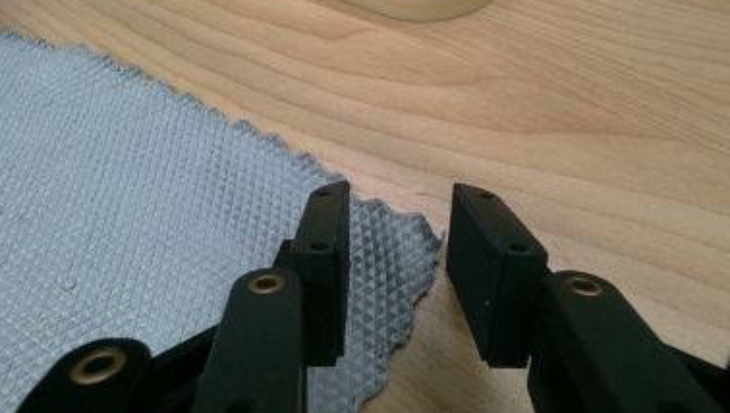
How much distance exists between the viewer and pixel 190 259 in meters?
0.116

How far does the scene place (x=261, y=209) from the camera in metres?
0.122

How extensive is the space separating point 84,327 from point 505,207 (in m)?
0.110

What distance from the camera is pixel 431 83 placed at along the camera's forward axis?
0.469ft

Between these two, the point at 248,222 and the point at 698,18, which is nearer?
the point at 248,222

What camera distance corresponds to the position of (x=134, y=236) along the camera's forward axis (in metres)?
0.122

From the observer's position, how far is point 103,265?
4.66 inches

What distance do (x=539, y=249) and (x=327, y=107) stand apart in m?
0.093

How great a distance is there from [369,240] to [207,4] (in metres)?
0.136

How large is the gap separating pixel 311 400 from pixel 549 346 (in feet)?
0.153

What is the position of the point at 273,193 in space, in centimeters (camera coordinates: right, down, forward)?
(-2.7, -0.4, 12.5)

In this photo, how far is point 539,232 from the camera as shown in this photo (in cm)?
11.2

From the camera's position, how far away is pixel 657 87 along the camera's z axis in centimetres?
13.4

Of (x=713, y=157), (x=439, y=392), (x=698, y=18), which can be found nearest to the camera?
(x=439, y=392)

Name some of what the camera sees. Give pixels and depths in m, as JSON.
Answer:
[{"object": "cloth", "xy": [122, 166], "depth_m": 0.136}]

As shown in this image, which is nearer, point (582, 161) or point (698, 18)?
point (582, 161)

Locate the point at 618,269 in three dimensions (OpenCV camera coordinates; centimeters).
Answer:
(6.4, 1.6, 10.5)

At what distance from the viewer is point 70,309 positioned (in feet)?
0.368
